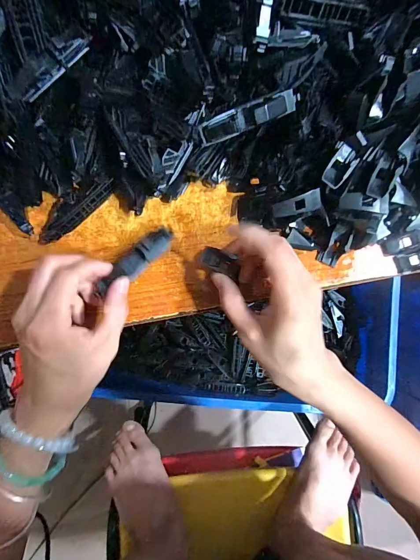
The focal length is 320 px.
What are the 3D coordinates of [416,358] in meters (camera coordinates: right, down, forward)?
(0.421, 0.160, 0.654)

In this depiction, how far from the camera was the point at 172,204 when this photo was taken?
0.293 m

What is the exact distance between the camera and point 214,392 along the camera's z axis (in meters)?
0.607

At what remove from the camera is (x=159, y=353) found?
0.630 metres

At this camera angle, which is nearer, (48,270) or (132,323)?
(48,270)

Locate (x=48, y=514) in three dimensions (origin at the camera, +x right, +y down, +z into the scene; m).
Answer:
(-0.398, 0.578, 0.791)

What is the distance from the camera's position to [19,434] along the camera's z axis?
0.744ft

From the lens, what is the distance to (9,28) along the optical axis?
0.244m

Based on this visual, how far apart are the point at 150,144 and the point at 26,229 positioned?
13.3cm

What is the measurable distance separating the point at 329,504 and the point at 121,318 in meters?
0.441

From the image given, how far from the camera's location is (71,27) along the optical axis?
0.242 meters

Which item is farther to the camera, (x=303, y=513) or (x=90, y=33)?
(x=303, y=513)

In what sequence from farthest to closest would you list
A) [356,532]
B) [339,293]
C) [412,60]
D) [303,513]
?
1. [339,293]
2. [356,532]
3. [303,513]
4. [412,60]

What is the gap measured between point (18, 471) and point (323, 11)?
0.411 meters

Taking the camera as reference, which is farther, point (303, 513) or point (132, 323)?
point (303, 513)

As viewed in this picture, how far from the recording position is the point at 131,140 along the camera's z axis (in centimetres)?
24.4

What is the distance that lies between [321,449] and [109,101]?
501 mm

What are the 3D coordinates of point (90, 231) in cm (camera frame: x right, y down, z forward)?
(-10.7, -4.4, 28.8)

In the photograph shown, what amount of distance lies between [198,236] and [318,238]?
111mm

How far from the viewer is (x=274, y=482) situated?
47.7 centimetres

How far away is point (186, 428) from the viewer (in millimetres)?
857

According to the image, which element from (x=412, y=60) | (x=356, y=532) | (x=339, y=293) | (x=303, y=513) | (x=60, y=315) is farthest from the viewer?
(x=339, y=293)
